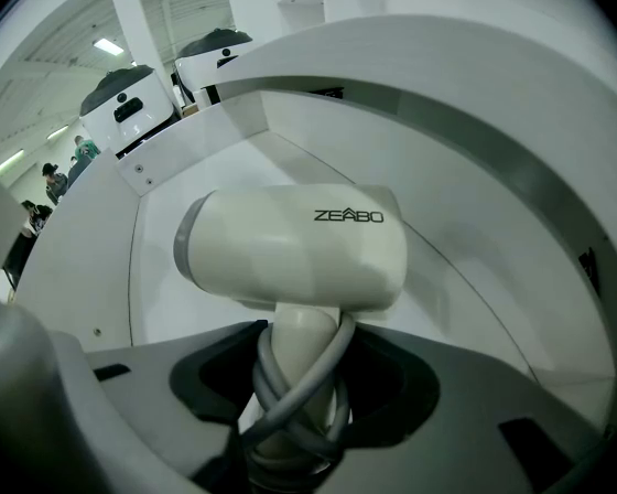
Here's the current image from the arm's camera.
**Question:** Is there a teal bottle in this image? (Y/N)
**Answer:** N

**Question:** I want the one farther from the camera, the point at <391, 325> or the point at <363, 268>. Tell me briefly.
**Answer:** The point at <391, 325>, by depth.

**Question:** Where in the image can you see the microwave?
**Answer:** I'd need a view that shows the microwave, and this one doesn't.

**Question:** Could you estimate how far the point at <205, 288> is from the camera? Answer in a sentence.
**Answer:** I'd estimate 9.3 centimeters.

